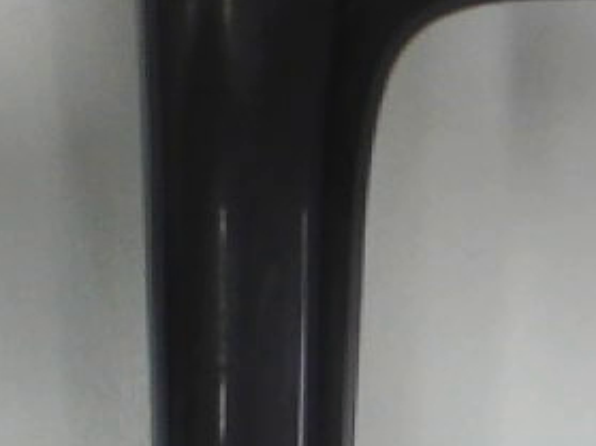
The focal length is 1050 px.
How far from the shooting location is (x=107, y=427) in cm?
17.2

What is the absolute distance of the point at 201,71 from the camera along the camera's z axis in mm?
145

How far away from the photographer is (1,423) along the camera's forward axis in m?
0.168

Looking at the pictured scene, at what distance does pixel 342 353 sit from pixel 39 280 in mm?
49

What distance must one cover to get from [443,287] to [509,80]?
35 millimetres

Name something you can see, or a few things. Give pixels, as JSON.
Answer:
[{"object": "dustpan handle", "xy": [246, 301]}]

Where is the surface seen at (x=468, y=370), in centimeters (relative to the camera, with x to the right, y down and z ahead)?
(2.8, 2.4, 17.9)

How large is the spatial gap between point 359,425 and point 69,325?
0.051 meters

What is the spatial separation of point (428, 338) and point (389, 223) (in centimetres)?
2.2

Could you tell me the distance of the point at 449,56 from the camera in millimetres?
160

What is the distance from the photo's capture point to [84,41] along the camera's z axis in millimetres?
151

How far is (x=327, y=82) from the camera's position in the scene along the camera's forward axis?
0.150 metres

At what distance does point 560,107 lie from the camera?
166 mm

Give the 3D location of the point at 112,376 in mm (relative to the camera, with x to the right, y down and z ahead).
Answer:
(-30, 25, 169)

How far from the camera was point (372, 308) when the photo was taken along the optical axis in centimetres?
17.2
